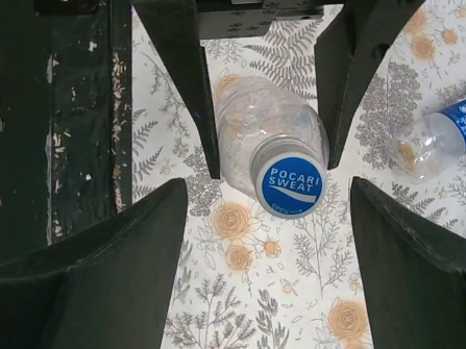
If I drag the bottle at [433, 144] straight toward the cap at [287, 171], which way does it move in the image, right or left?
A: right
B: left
B
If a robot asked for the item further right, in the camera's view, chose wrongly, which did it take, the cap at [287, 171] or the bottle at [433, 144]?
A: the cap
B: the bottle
A
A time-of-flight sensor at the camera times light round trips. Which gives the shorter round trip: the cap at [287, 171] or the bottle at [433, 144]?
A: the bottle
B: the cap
B
